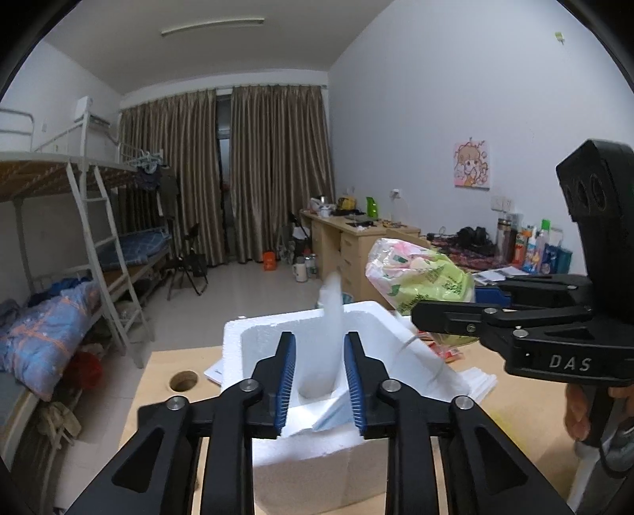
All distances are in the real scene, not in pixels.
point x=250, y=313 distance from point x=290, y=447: 2.08 meters
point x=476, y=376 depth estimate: 0.32 meters
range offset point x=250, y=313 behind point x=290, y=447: 1.98 meters
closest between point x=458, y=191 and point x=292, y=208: point x=458, y=191
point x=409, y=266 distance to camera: 0.14 meters
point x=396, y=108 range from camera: 1.73 meters
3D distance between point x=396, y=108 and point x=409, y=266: 2.27 meters
